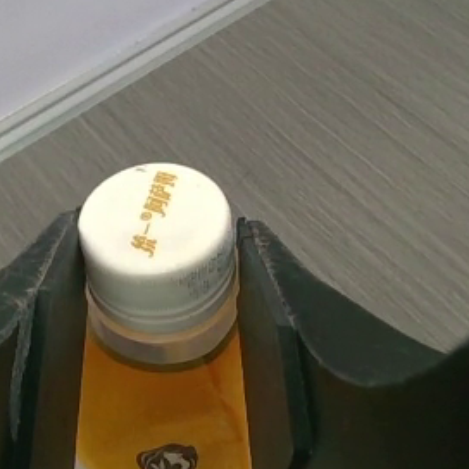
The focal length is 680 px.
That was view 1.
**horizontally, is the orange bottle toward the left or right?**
left

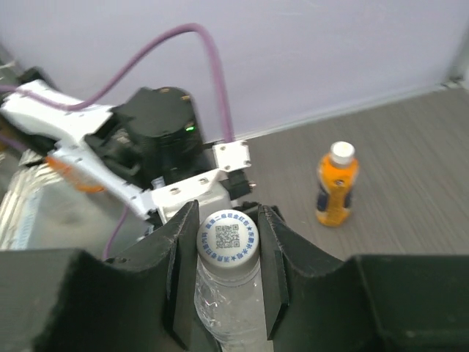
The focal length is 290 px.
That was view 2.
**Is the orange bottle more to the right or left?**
right

